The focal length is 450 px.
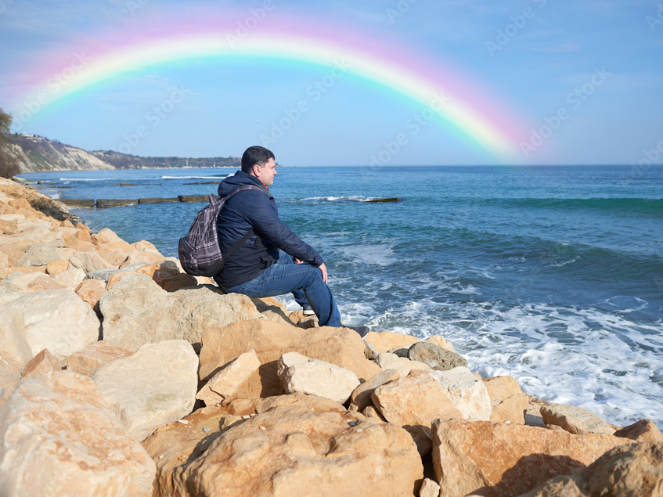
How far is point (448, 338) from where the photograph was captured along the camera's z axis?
6602 millimetres

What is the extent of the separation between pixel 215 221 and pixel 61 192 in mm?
43859

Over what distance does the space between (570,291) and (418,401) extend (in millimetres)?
7787

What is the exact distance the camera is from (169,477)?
2.10 meters

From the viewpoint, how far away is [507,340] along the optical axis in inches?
255

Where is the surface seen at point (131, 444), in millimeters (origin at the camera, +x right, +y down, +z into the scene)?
(-904, 889, 2077)

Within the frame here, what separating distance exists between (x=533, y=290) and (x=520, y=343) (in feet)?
10.4

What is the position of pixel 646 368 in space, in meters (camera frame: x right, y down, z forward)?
(4.00, 1.52, 5.50)

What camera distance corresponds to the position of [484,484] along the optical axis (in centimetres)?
209

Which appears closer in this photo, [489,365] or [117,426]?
[117,426]

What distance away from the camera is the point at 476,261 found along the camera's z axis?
12.0 metres

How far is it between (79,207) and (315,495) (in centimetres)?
3389

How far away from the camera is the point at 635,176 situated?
65255mm

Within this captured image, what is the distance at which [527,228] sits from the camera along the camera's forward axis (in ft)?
59.0

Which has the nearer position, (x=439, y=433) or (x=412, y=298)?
(x=439, y=433)

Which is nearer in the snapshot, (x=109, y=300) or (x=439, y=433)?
(x=439, y=433)

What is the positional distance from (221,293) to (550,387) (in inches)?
152

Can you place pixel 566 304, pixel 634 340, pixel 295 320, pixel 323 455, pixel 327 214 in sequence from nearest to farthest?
pixel 323 455 → pixel 295 320 → pixel 634 340 → pixel 566 304 → pixel 327 214

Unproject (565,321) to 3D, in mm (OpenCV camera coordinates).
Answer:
(3881, 1206, 7259)

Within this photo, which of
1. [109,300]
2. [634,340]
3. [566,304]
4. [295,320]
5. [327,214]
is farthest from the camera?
[327,214]

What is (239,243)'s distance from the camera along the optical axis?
4051mm

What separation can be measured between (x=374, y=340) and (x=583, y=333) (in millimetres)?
3790

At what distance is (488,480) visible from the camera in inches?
82.5
